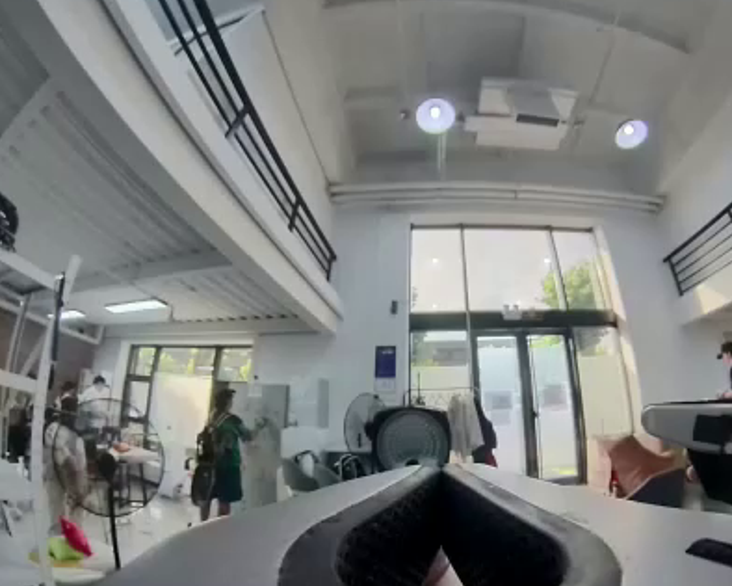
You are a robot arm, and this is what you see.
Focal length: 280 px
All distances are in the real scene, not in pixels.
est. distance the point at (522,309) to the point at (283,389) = 367 centimeters
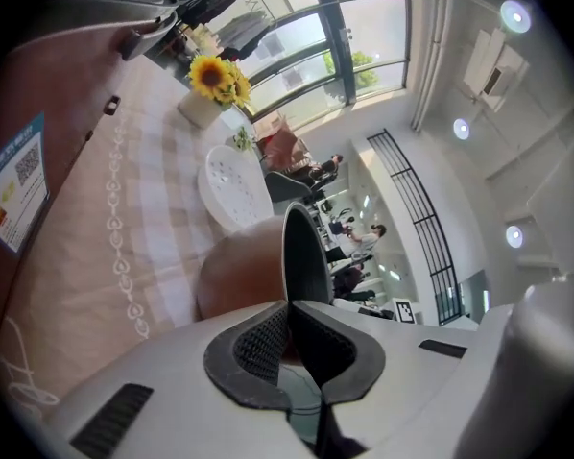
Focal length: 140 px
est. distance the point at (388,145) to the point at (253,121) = 415 centimeters
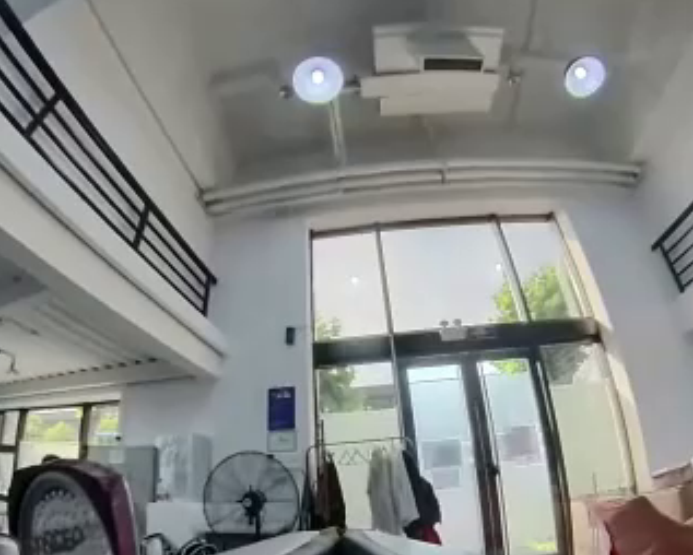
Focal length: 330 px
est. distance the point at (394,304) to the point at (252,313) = 168 centimeters
